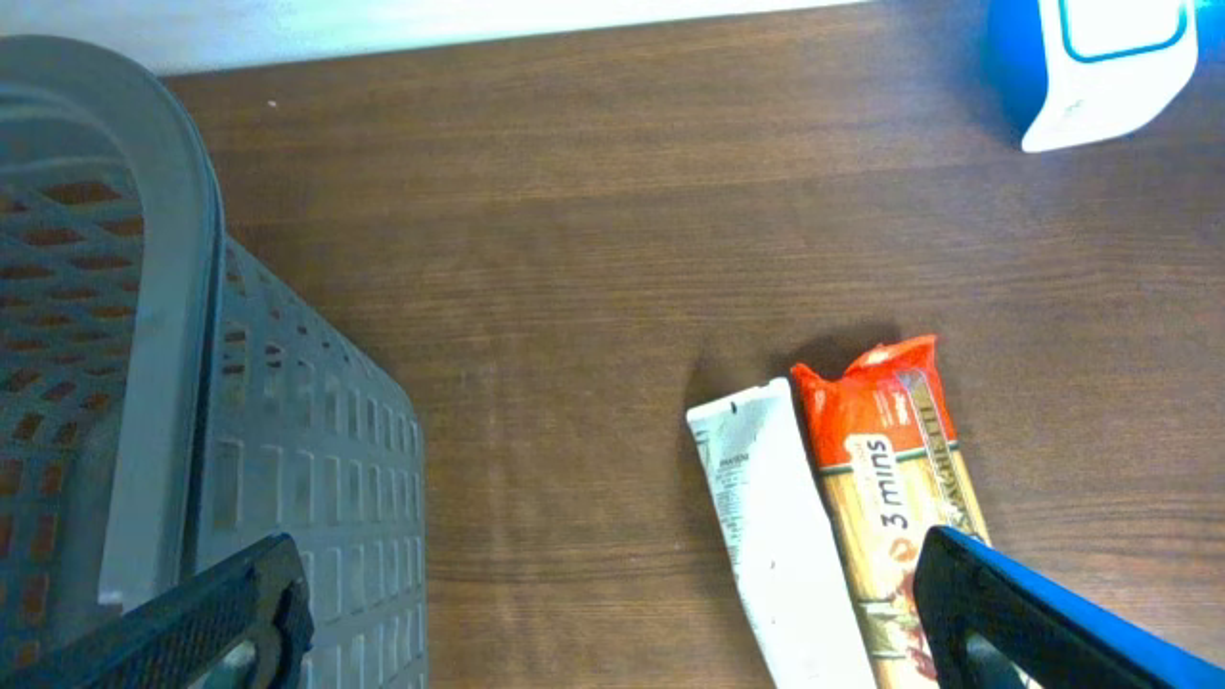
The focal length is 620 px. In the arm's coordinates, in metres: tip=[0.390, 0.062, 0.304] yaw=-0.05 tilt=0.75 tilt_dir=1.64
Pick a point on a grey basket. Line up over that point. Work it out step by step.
Grey basket: pixel (133, 383)
Where the gripper would land: (663, 538)
Gap right in the picture ~ -0.115 m
Gap up in the picture ~ 0.036 m
Picture right, in the arm's axes = (cos(yaw), sin(yaw)) = (cos(-0.05), sin(-0.05)) = (0.999, -0.050)
Picture up, in the arm's axes = (-sin(yaw), cos(yaw)) = (0.050, 0.999)
Move = gap right * picture right + gap up * picture up = -0.115 * (0.999, -0.050) + 0.036 * (0.050, 0.999) = (-0.113, 0.042) m
New position = tip + move = (0.390, 0.062) + (-0.113, 0.042) = (0.277, 0.104) m
Distance to move = sqrt((-0.113)**2 + 0.042**2) = 0.121 m
Lined up before moving (within 0.02 m)? 0.121 >= 0.02, so no
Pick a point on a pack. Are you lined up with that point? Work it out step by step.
Pack: pixel (890, 487)
Where the gripper would land: (663, 538)
Gap right in the picture ~ 0.132 m
Gap up in the picture ~ 0.031 m
Picture right, in the arm's axes = (cos(yaw), sin(yaw)) = (cos(-0.05), sin(-0.05)) = (0.999, -0.050)
Picture up, in the arm's axes = (-sin(yaw), cos(yaw)) = (0.050, 0.999)
Move = gap right * picture right + gap up * picture up = 0.132 * (0.999, -0.050) + 0.031 * (0.050, 0.999) = (0.133, 0.024) m
New position = tip + move = (0.390, 0.062) + (0.133, 0.024) = (0.523, 0.086) m
Distance to move = sqrt(0.133**2 + 0.024**2) = 0.135 m
Lined up (within 0.02 m)? 0.135 >= 0.02, so no
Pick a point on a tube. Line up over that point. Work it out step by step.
Tube: pixel (768, 546)
Where the gripper would land: (663, 538)
Gap right in the picture ~ 0.061 m
Gap up in the picture ~ -0.003 m
Picture right, in the arm's axes = (cos(yaw), sin(yaw)) = (cos(-0.05), sin(-0.05)) = (0.999, -0.050)
Picture up, in the arm's axes = (-sin(yaw), cos(yaw)) = (0.050, 0.999)
Move = gap right * picture right + gap up * picture up = 0.061 * (0.999, -0.050) + (-0.003) * (0.050, 0.999) = (0.061, -0.006) m
New position = tip + move = (0.390, 0.062) + (0.061, -0.006) = (0.451, 0.056) m
Distance to move = sqrt(0.061**2 + (-0.006)**2) = 0.061 m
Lined up before moving (within 0.02 m)? 0.061 >= 0.02, so no
